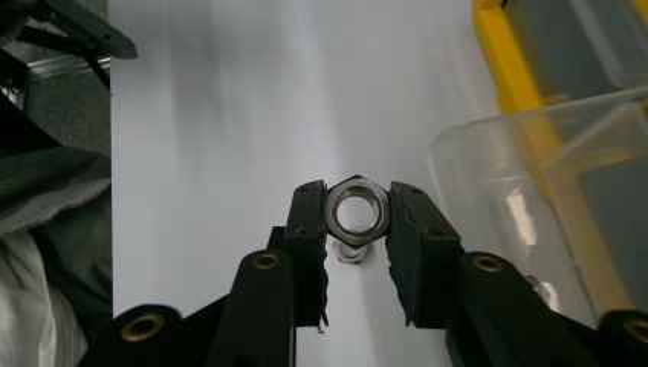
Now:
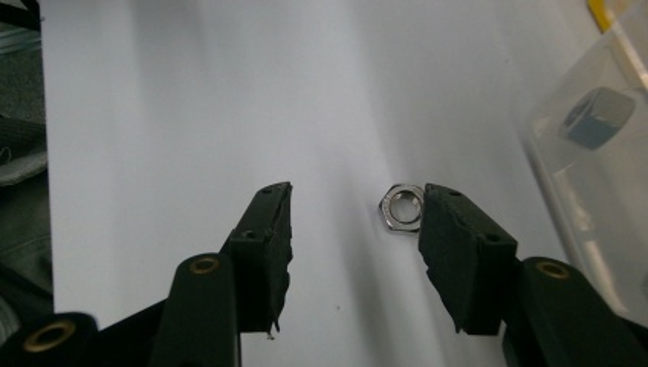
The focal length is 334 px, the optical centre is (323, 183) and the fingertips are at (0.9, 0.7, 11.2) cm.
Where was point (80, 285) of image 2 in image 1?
[130, 288]
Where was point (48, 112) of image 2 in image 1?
[113, 152]
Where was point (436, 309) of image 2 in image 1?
[386, 309]
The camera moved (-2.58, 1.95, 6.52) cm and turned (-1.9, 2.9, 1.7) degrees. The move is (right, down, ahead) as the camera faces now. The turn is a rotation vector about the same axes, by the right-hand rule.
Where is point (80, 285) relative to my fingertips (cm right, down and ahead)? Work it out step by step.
In image 1: (130, 288)
Lens distortion: small
Corrected for the turn = (130, 288) rotated by (1.9, -2.9, -1.7) degrees = (112, 285)
Parallax in x = 112 − 80 = 32 px
Pixels from centre = 112 − 323 = -211 px
Depth = (focal length × move right − pixels from centre × move ahead) ÷ parallax = (334 × (-2.58) − (-211) × 6.52) ÷ 32 = (-861.72 − (-1375.72)) ÷ 32 = 514 ÷ 32 = 16.1 cm
Right of the camera ≈ -11.9 cm
Down from the camera ≈ 5.0 cm
Offset = (right, down, depth) − fingertips = (-11.9, 5.0, 16.1) − (0.9, 0.7, 11.2) = (-12.8, 4.3, 4.9) cm
Between the fingers? no
